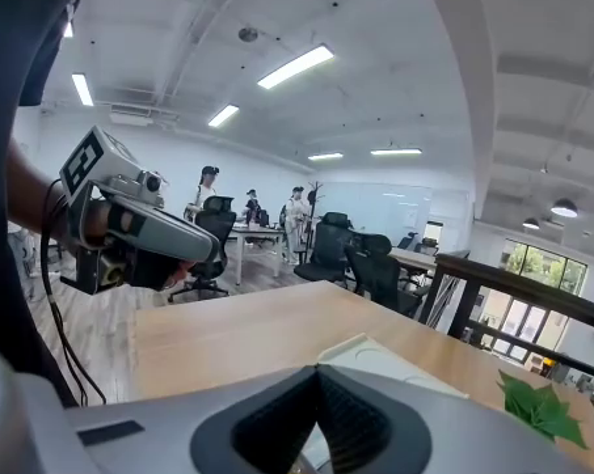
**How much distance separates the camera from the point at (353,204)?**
219.1 inches

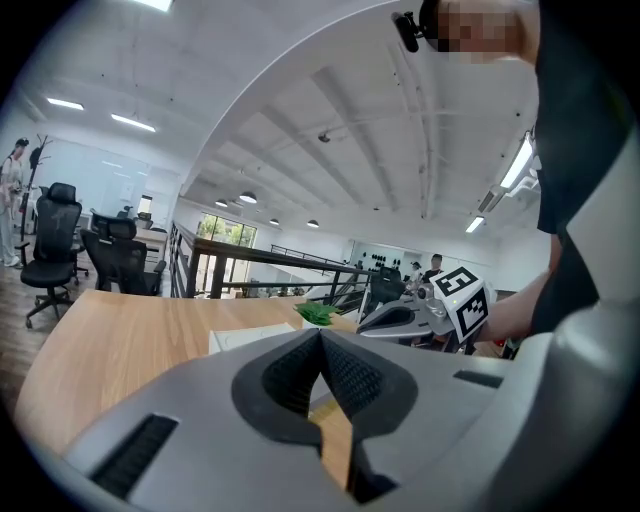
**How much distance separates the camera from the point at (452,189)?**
123.0 inches

